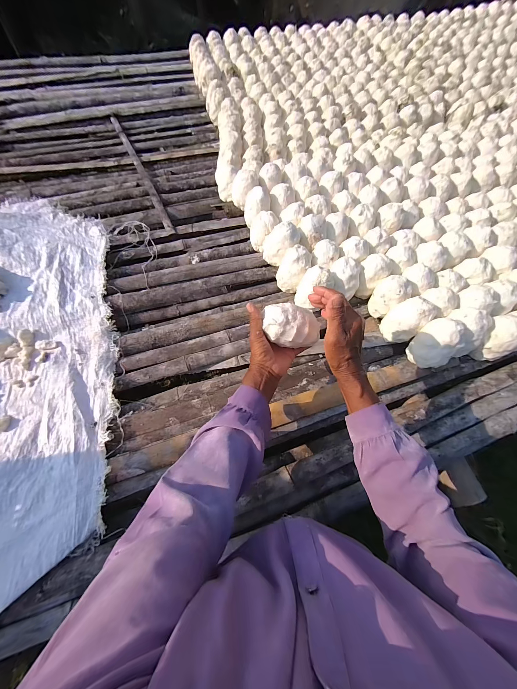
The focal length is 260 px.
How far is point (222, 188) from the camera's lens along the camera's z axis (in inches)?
31.78

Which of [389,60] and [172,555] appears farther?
[389,60]

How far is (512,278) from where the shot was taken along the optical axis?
0.60 m

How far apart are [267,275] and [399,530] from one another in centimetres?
59.0

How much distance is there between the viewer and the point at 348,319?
1.217ft

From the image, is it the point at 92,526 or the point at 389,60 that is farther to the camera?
the point at 389,60

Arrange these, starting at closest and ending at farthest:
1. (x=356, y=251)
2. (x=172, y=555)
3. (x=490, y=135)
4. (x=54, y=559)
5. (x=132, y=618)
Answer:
(x=132, y=618), (x=172, y=555), (x=54, y=559), (x=356, y=251), (x=490, y=135)

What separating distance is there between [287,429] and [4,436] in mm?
550

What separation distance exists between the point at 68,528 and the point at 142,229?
719 millimetres

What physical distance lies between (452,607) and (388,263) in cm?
59.8

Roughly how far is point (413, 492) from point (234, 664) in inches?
10.30

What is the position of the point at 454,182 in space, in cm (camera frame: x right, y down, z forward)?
(57.2, -47.3, 75.2)

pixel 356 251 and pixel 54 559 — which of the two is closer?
pixel 54 559

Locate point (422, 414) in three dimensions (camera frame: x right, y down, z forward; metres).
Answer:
(0.338, 0.144, 0.531)

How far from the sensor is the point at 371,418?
14.01 inches

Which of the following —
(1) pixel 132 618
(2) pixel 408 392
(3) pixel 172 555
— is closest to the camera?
(1) pixel 132 618

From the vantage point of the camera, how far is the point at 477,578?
219mm

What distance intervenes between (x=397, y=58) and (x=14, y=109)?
151.6 centimetres

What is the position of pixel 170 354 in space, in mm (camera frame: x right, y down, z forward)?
(-210, 25, 613)

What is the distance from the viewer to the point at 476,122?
0.90m

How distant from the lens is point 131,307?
648 millimetres

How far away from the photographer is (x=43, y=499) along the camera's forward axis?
17.27 inches

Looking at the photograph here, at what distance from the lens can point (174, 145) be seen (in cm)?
95.8
